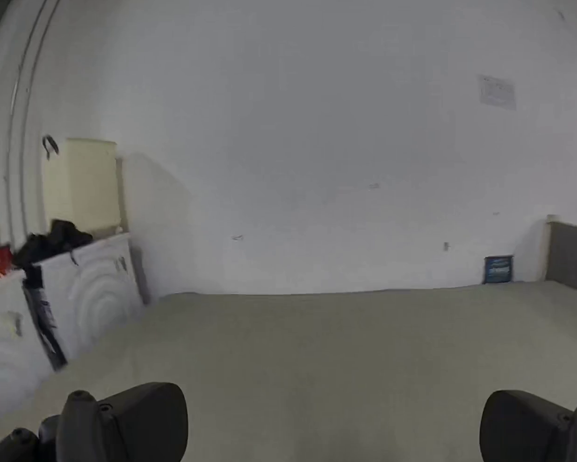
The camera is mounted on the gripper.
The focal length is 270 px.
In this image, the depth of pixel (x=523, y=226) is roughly 96.1 centimetres.
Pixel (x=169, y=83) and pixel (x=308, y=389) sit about 154.2 centimetres from each other.
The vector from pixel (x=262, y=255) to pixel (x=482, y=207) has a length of 107.6 centimetres.
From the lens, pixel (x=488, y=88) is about 92.6 centimetres away.
